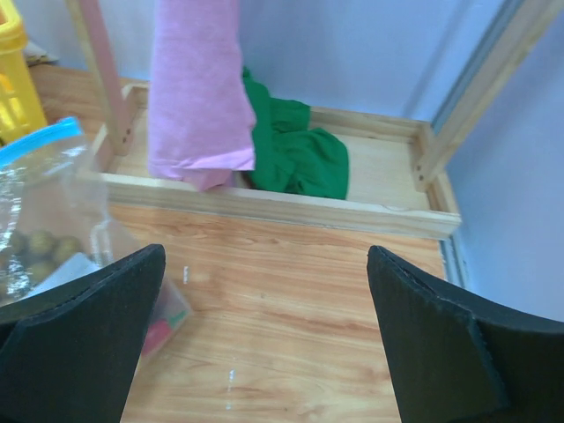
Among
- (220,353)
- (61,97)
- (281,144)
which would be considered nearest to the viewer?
(220,353)

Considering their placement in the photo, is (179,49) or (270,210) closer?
(179,49)

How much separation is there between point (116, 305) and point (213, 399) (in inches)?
12.85

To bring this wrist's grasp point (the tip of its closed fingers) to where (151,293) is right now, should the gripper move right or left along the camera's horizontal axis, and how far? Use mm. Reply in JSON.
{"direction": "left", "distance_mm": 44}

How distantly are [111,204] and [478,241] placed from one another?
1.879 ft

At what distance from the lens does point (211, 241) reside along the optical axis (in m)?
0.498

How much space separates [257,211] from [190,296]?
6.06 inches

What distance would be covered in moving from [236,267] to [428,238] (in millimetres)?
311

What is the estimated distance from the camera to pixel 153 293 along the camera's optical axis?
13.8 centimetres

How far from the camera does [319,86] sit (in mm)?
702

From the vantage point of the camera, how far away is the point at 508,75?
423 mm

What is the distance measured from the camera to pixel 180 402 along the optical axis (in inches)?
14.64

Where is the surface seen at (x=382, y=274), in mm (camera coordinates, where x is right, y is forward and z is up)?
(39, 130, -25)

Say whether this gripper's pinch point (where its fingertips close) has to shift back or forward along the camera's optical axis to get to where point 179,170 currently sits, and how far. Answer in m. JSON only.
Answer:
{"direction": "forward", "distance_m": 0.171}

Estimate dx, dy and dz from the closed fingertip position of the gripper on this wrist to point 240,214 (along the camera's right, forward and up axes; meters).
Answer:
(-0.053, 0.373, 0.011)

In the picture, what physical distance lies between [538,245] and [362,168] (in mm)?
288

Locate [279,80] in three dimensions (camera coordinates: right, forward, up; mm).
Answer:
(1, 700, 263)

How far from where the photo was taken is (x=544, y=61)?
0.464 metres

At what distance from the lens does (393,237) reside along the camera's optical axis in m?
0.543

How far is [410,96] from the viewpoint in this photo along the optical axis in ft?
2.289

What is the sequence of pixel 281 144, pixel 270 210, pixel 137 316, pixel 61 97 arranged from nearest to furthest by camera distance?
pixel 137 316
pixel 270 210
pixel 281 144
pixel 61 97

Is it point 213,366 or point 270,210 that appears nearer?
point 213,366

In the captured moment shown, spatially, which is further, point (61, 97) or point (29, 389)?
point (61, 97)

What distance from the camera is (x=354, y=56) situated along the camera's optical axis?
644 mm

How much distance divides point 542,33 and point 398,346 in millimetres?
451

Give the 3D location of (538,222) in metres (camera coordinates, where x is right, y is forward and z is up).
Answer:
(0.332, 0.436, -0.017)

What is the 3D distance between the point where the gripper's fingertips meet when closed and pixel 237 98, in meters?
0.172
